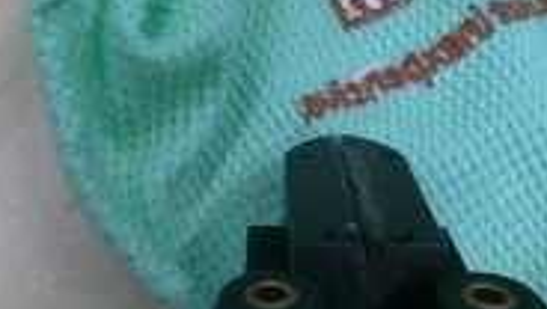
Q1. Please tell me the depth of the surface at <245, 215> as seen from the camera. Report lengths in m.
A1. That's 0.094 metres.

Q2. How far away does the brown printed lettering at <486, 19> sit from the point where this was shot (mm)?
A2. About 116 millimetres from the camera.

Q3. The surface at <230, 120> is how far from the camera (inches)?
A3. 3.9 inches or so.

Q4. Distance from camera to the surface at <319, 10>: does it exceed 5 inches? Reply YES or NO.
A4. NO.

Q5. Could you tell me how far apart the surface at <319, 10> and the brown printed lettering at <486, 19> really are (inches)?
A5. 1.2 inches

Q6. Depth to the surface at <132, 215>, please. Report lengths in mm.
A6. About 96 millimetres.

